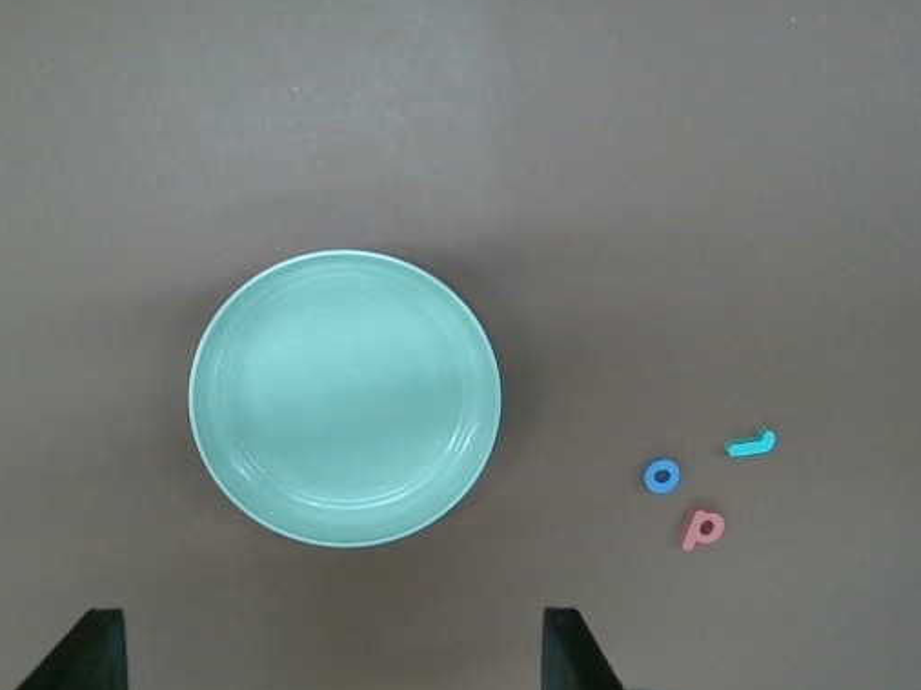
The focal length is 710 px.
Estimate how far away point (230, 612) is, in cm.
50.9
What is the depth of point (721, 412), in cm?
48.3
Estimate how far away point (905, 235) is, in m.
0.456
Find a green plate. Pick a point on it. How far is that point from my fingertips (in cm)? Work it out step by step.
Where the fingertips would meet: at (336, 624), depth ~ 16.4 cm
Green plate: at (344, 385), depth ~ 46.7 cm
Ahead = object depth - fingertip depth = 46.7 - 16.4 = 30.3 cm
Right of the fingertips ~ -1.3 cm
Down from the fingertips ~ -4.4 cm
Distance = sqrt(ahead**2 + right**2 + down**2) = sqrt(30.3**2 + (-1.3)**2 + (-4.4)**2) = 30.6 cm
